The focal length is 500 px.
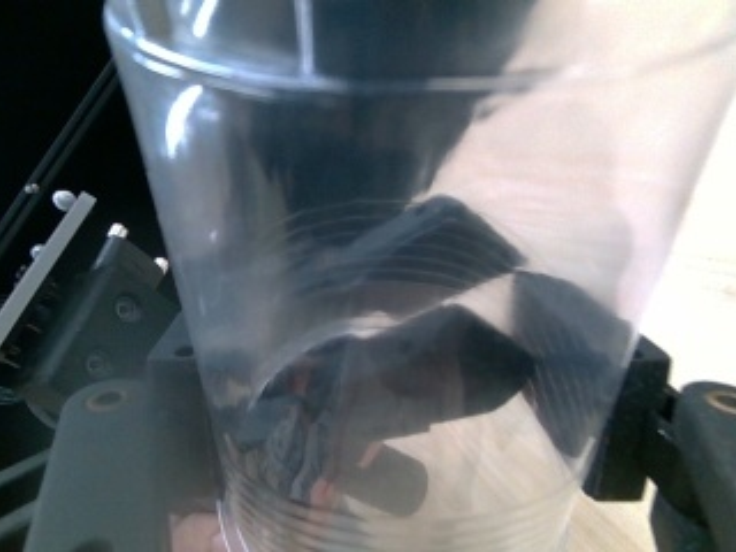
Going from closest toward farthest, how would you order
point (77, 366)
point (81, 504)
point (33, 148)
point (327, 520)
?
point (81, 504), point (327, 520), point (77, 366), point (33, 148)

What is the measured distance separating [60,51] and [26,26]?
2.42 inches

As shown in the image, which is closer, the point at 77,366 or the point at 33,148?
the point at 77,366

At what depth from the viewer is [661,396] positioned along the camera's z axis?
76 millimetres

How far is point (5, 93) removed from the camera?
0.82m

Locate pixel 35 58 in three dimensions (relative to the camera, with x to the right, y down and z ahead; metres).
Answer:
(-0.591, -0.387, 0.850)

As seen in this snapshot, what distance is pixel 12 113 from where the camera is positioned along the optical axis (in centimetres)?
83.5

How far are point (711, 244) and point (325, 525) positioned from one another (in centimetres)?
23.9

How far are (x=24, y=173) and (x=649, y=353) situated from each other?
103.6 cm

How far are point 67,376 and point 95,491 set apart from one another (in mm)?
98

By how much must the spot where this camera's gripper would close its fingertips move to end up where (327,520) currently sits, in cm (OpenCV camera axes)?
(-0.8, 2.8, -4.3)

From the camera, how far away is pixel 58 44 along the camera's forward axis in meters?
0.87

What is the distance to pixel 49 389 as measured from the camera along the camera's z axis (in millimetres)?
127

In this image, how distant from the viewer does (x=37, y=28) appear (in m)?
0.85

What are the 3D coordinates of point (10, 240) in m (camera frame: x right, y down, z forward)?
(-0.620, -0.062, 0.827)

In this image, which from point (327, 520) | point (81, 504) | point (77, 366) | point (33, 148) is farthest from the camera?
point (33, 148)

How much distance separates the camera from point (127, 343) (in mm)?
156

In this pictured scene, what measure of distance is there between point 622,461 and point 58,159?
40.44 inches

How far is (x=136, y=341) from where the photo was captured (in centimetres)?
15.9

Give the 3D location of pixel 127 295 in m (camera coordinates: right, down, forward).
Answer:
(-0.078, 0.006, 0.158)

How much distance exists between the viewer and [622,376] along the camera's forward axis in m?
0.07

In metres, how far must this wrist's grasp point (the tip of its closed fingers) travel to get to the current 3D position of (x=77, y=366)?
0.09

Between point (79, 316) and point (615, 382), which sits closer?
point (615, 382)

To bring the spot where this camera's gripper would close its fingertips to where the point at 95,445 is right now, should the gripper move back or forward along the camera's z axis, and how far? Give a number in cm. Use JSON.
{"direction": "back", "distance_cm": 5.6}

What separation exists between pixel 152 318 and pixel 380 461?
4.80 inches

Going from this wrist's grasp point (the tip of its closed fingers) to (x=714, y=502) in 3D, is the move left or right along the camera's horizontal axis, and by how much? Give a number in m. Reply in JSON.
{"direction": "right", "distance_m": 0.038}

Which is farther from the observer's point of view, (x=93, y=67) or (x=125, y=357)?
(x=93, y=67)
